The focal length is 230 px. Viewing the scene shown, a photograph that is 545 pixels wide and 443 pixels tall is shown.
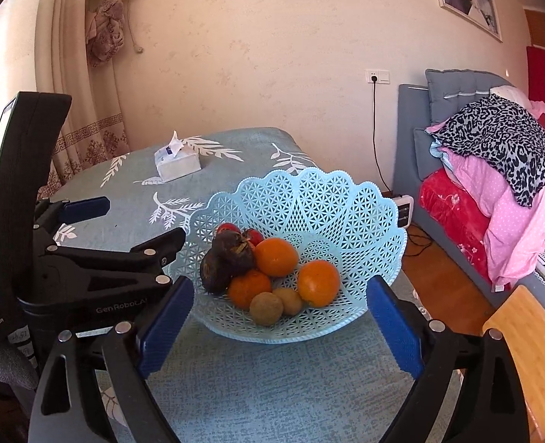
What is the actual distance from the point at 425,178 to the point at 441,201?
22.3 centimetres

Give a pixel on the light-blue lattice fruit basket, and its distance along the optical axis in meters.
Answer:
(318,209), 0.274 meters

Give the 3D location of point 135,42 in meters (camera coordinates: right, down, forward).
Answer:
(-0.756, -0.966, 0.820)

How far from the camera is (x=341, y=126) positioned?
1.28 metres

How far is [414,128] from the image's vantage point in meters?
1.19

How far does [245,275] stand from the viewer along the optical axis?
19.4 centimetres

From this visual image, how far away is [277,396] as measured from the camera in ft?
0.41

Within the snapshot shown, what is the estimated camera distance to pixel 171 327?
0.08m

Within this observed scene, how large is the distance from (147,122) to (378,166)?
1493 mm

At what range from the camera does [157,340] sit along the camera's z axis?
0.228 ft

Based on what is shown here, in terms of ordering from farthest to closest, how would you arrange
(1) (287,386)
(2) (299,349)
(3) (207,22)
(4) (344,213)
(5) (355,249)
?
(3) (207,22) > (4) (344,213) > (5) (355,249) > (2) (299,349) > (1) (287,386)

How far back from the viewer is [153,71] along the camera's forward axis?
37.33 inches

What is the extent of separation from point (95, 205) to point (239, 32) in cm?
122.9

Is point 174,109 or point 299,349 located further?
point 174,109

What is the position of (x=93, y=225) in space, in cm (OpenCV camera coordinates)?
(-34.5, 1.0, 35.3)

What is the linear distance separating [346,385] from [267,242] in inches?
5.41

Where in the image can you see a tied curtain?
(105, 35)

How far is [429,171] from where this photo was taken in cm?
116.2
